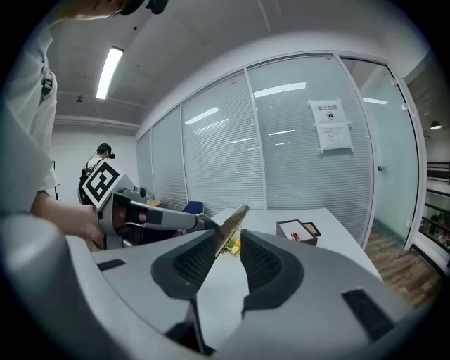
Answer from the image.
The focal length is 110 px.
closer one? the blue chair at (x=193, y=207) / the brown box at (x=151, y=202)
The blue chair.
